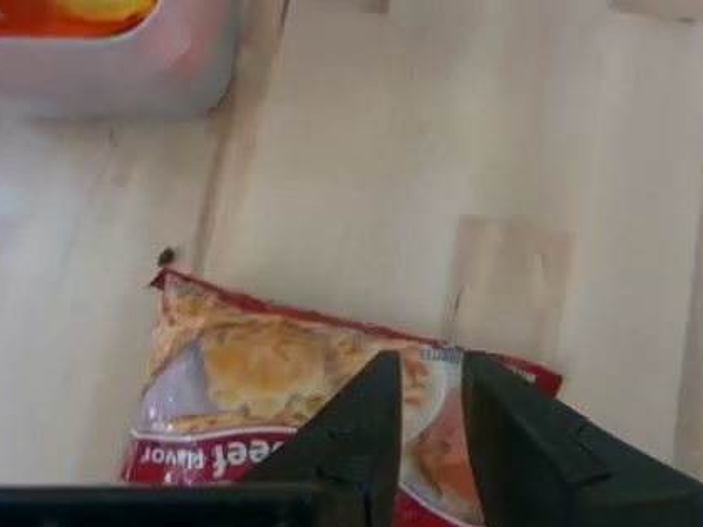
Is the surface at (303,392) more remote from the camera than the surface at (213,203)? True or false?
false
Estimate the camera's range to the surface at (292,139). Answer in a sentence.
The scene depth at the surface at (292,139) is 0.227 metres.
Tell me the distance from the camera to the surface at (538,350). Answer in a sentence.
The surface at (538,350) is at a depth of 0.196 metres.
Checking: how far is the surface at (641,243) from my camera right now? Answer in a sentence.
The surface at (641,243) is at a depth of 0.198 metres.
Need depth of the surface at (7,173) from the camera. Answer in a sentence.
The surface at (7,173) has a depth from the camera of 0.243 metres.
